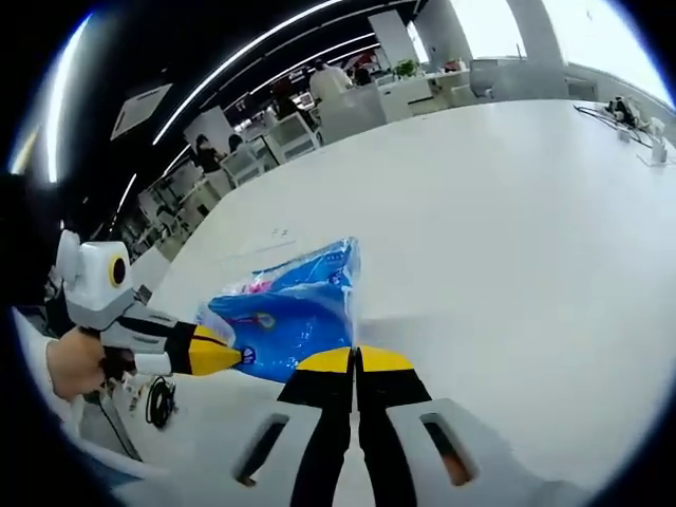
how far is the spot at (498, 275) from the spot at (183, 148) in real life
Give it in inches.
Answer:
Estimated: 233.2 inches.
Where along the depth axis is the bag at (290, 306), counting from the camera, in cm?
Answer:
It's 15.4 centimetres away.
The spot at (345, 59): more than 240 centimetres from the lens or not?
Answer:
Yes.
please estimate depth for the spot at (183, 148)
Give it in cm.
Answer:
The spot at (183, 148) sits about 378.5 centimetres away.
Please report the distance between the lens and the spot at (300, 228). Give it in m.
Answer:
The depth is 0.432 metres.
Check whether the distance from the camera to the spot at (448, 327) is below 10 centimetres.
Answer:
No.
